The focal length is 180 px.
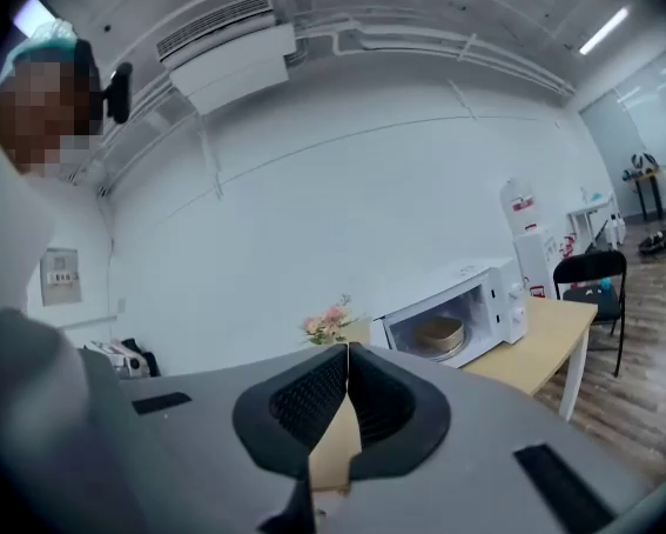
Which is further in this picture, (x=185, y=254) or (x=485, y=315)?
(x=185, y=254)

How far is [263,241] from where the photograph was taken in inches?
48.01

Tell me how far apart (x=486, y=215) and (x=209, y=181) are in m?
2.346

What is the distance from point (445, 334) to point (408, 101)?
1897mm

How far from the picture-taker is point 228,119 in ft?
4.078

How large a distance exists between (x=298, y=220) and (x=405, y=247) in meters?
0.780

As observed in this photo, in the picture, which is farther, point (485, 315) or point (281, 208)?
point (281, 208)

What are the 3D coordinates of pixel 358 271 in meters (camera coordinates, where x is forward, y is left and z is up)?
(1.199, -0.176, -0.029)

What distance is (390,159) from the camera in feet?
3.860

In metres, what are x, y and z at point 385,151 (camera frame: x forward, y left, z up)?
(1.177, -0.400, 0.901)

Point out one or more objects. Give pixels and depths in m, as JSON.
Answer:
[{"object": "microwave", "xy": [477, 291], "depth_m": 0.401}]

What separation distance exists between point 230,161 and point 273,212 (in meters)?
0.634

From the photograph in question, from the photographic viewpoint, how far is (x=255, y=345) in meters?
1.226

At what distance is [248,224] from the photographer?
1224 millimetres

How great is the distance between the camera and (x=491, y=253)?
1143 millimetres

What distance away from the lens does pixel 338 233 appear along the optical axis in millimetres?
1201

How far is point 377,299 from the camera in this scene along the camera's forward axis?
1.890 ft
